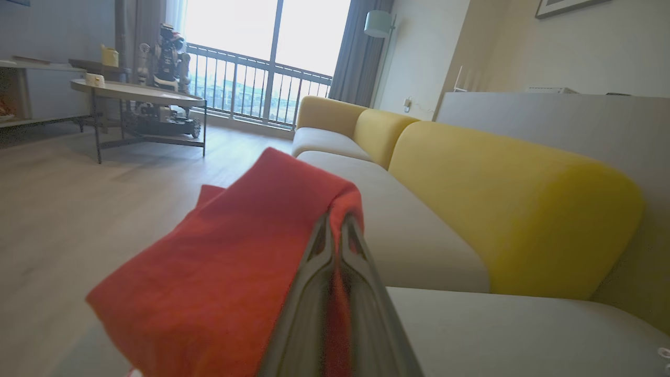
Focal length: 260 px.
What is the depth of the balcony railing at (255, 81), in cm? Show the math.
Actual size ~ 84.8 cm
Opposite edges: (247, 119), (260, 59)
Size in the image = sqrt((260 - 247)**2 + (119 - 59)**2) = 61 px
Distance from the camera = focal length * actual size / size in the image = 260 * 84.8 / 61 = 361.4 cm
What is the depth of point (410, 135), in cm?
149.3
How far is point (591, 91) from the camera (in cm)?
107.7
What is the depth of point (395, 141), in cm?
173.6
